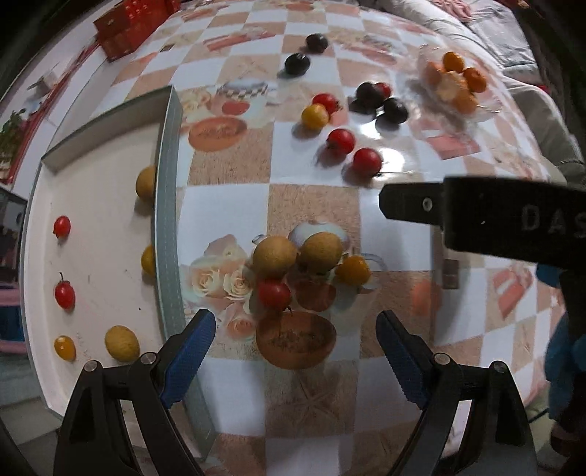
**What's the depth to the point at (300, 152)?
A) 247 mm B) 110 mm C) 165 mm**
C) 165 mm

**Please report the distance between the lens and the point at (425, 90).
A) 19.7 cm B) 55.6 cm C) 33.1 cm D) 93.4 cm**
A) 19.7 cm

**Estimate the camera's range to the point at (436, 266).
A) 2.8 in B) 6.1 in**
B) 6.1 in

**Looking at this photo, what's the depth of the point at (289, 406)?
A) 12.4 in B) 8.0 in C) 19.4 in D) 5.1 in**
D) 5.1 in

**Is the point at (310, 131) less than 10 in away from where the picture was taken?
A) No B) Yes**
B) Yes

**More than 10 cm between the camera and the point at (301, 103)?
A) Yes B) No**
A) Yes

